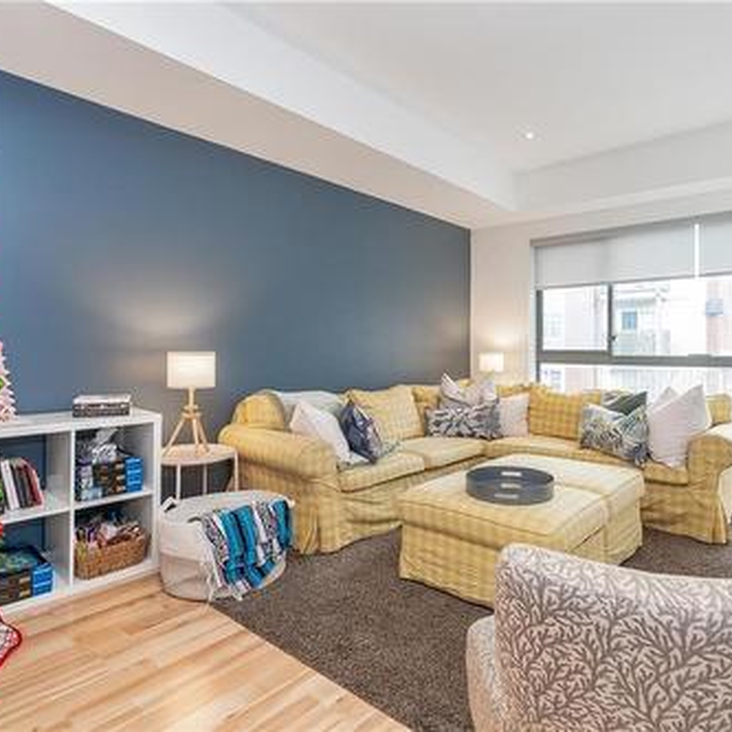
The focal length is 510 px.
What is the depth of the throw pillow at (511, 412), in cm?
407.8
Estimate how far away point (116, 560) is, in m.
2.39
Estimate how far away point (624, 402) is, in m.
3.61
